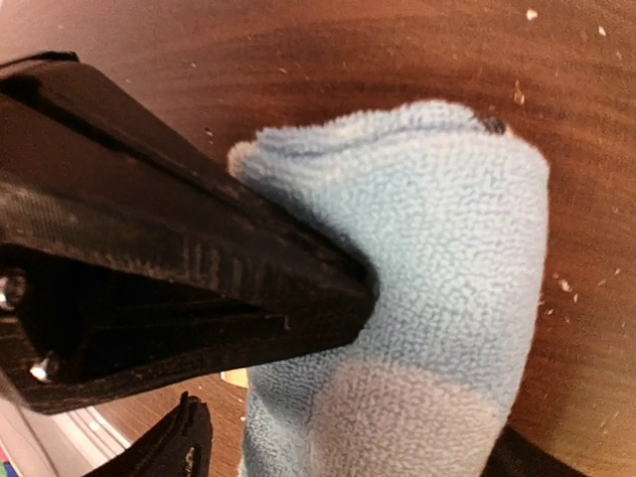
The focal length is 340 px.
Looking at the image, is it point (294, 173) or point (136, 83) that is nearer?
point (294, 173)

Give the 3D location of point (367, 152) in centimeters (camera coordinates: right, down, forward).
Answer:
(0.7, -1.4, 5.5)

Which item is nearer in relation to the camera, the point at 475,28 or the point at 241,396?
the point at 475,28

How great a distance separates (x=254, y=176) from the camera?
6.4cm

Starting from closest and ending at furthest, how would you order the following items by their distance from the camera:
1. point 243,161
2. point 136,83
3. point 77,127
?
point 77,127 → point 243,161 → point 136,83

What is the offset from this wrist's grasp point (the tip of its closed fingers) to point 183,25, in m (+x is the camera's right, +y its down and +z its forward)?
(-0.060, -0.143, 0.021)

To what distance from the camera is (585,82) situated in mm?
64

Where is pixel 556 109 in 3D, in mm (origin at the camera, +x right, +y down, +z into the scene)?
(61, -33, 69)

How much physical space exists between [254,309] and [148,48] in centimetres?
13.4

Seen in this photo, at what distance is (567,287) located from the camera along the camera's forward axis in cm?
7.5

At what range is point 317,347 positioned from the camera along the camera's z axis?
0.207ft

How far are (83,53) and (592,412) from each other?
29.7 centimetres

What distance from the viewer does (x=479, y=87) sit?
0.077 m

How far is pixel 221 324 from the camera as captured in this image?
62 millimetres

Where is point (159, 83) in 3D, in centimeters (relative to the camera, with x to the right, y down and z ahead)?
(-7.0, -6.5, 12.3)

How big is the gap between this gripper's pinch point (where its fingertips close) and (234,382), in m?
0.055

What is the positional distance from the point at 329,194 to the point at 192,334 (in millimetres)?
38

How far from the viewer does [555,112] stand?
70 mm

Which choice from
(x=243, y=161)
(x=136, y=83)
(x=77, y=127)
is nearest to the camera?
(x=77, y=127)

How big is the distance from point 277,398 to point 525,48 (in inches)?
4.37

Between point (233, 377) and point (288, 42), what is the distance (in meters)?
0.129

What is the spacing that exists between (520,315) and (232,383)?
4.68 inches

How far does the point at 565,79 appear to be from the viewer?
6.7 centimetres

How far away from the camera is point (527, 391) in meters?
0.083

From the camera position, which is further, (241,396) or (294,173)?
(241,396)

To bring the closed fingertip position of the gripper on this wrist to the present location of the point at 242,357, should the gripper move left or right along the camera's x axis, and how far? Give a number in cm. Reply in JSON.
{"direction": "left", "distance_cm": 1.7}

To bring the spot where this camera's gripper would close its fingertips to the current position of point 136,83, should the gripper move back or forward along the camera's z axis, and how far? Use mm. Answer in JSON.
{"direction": "forward", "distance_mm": 37}
